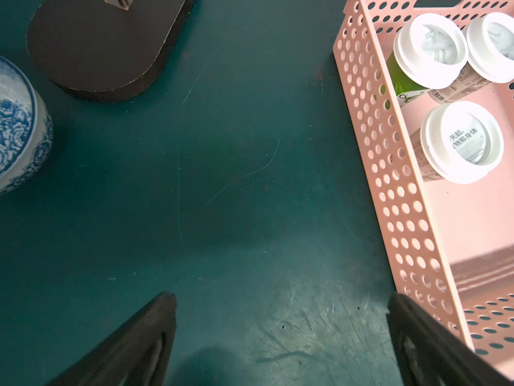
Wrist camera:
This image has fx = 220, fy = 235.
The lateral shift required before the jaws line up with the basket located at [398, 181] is 10.3 cm to the right.
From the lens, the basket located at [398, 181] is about 19.9 cm away.
